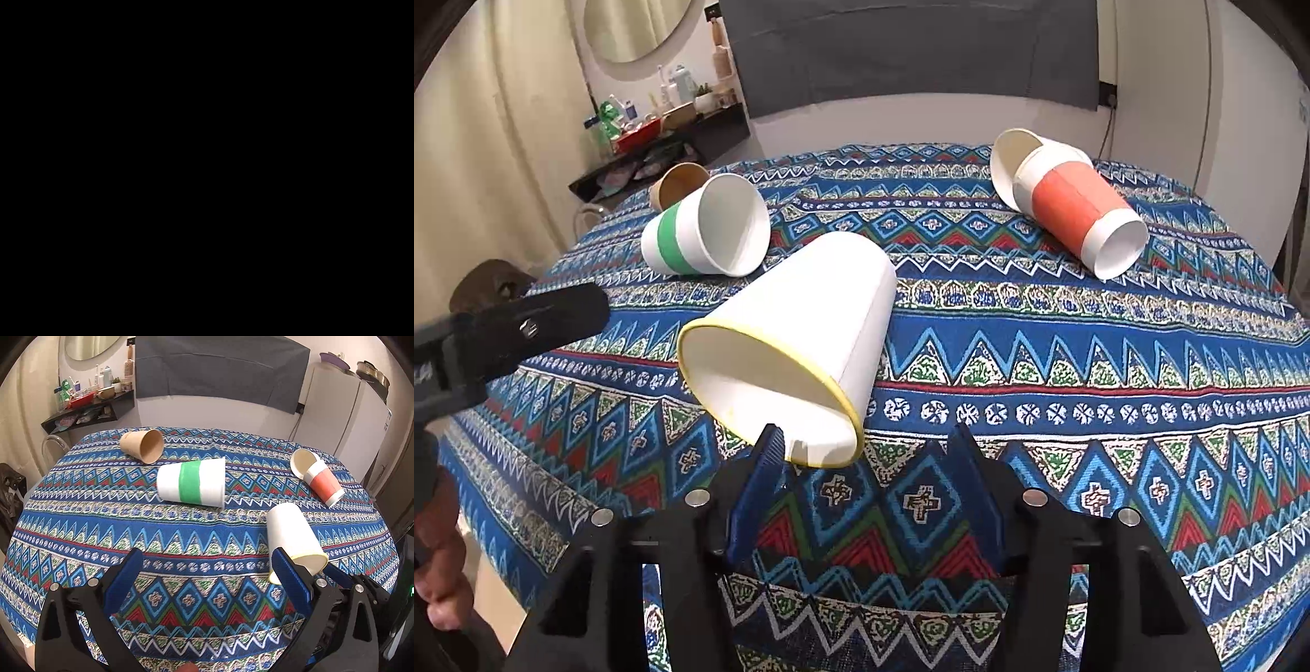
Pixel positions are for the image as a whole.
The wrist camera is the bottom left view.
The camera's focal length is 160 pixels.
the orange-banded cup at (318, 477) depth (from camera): 27.2cm.
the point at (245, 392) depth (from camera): 85.6cm.
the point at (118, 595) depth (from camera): 7.0cm.
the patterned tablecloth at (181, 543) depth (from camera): 19.9cm.
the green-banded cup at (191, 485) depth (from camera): 20.0cm.
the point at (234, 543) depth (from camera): 20.8cm.
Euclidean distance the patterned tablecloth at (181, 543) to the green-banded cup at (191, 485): 7.6cm.
